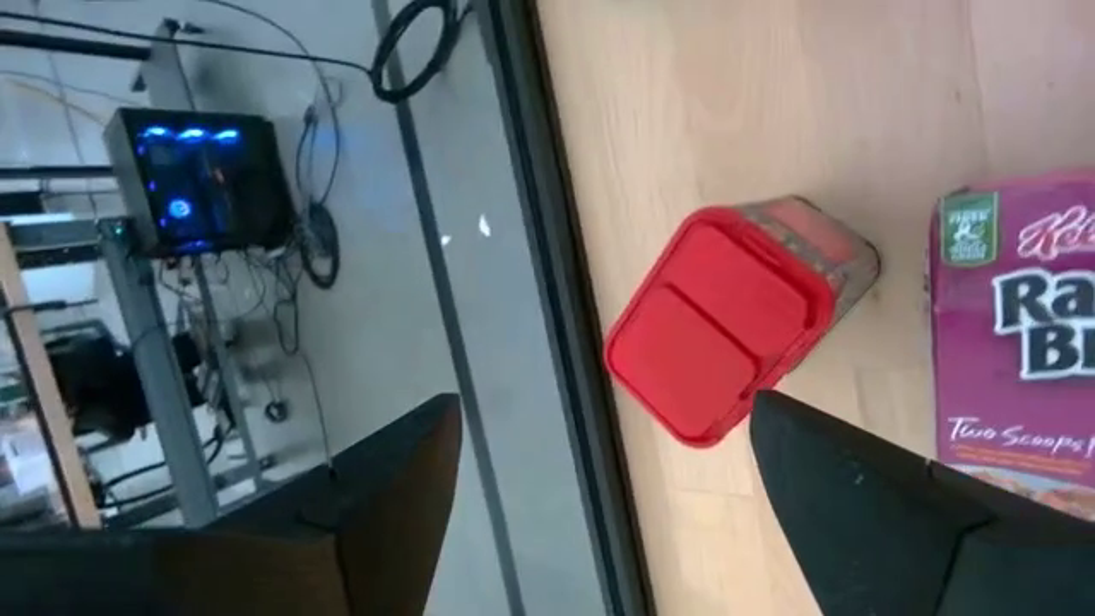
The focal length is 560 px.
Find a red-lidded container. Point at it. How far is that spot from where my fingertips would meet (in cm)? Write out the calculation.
Where the fingertips would meet: at (603, 409), depth ≈ 11.0 cm
Red-lidded container: at (762, 272), depth ≈ 14.6 cm
Ahead = object depth - fingertip depth = 14.6 - 11.0 = 3.6 cm
Right of the fingertips ≈ 4.6 cm
Down from the fingertips ≈ -3.0 cm
Straight-line distance = √(ahead² + right² + down²) = √(3.6² + 4.6² + (-3.0)²) = 6.6 cm
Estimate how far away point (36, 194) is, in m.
2.467
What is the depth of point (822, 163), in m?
0.204
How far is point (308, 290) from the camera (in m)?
2.226
